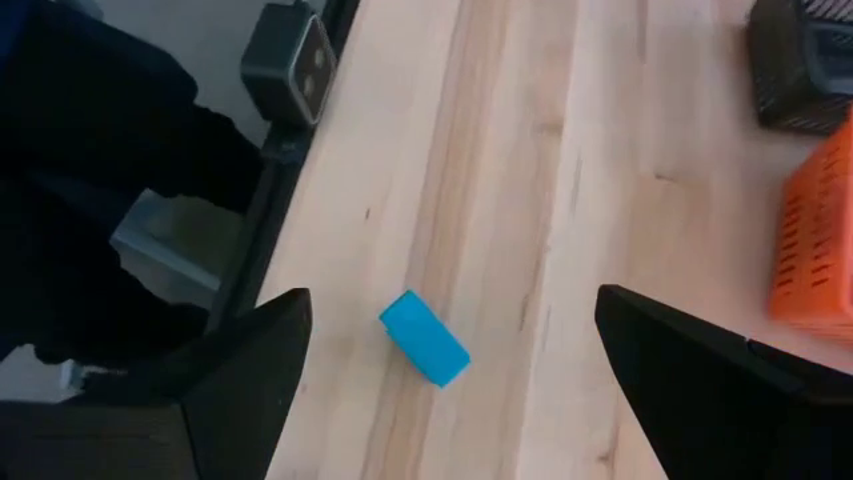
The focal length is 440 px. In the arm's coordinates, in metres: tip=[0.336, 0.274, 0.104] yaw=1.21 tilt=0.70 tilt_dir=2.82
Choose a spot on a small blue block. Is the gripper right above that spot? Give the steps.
Small blue block: pixel (423, 338)
Where the gripper would land: (458, 338)
Error right in the picture: about -0.013 m
Error up in the picture: about 0.000 m
Picture right, in the arm's axes = (cos(yaw), sin(yaw)) = (cos(1.21), sin(1.21)) = (0.353, 0.936)
Picture up, in the arm's axes = (-sin(yaw), cos(yaw)) = (-0.936, 0.353)
Move = error right * picture right + error up * picture up = -0.013 * (0.353, 0.936) + 0.000 * (-0.936, 0.353) = (-0.005, -0.012) m
Target = tip + move = (0.336, 0.274) + (-0.005, -0.012) = (0.331, 0.262) m
Distance to move = sqrt((-0.005)^2 + (-0.012)^2) = 0.013 m
Lined up (within 0.02 m)? 0.013 < 0.02, so yes
